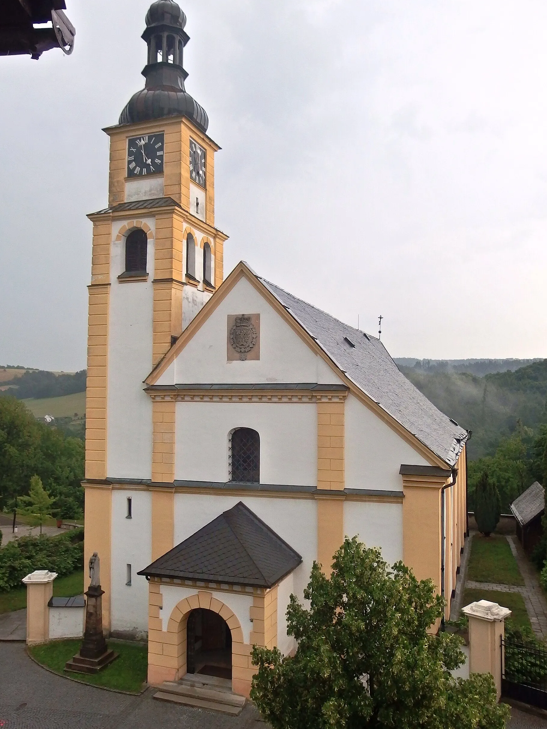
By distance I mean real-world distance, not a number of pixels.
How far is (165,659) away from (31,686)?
3.92 metres

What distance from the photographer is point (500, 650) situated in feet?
49.0

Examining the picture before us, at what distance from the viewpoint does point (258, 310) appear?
1811 cm

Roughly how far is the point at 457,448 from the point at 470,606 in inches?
405

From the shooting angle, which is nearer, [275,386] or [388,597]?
[388,597]

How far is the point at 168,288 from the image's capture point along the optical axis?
19.7 meters

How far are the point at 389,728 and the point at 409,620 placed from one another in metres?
1.48

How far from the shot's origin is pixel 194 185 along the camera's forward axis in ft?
70.4

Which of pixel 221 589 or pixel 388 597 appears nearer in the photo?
pixel 388 597

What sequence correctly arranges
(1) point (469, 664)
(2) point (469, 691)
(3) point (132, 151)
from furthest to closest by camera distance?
(3) point (132, 151) > (1) point (469, 664) > (2) point (469, 691)

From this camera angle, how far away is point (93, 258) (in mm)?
20794

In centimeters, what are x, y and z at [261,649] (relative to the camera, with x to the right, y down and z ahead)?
(-21, 488, 1002)

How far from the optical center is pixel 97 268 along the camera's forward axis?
20.7m

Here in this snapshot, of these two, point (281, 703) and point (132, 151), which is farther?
point (132, 151)

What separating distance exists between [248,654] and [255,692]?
5.94 metres

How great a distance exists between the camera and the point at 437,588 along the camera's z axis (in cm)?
1614

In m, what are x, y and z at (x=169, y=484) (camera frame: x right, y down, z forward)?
(-3.35, 3.85, 18.75)

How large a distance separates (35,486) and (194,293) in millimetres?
22323

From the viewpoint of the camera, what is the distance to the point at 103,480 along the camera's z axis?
19.7 metres

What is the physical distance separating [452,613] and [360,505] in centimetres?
733

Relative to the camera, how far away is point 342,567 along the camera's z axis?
9.69 metres

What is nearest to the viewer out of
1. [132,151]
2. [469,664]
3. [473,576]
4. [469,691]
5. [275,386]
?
[469,691]

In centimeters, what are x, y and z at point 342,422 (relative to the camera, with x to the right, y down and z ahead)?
(200, 167, 1693)
